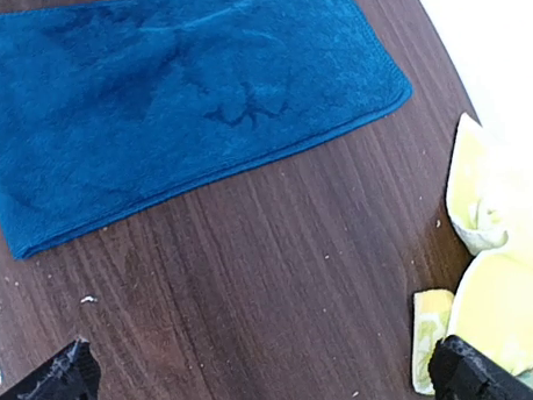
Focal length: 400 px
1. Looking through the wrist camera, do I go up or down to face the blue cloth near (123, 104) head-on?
Up
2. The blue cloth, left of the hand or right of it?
Left
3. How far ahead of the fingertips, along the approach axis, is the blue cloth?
Approximately 15.7 cm
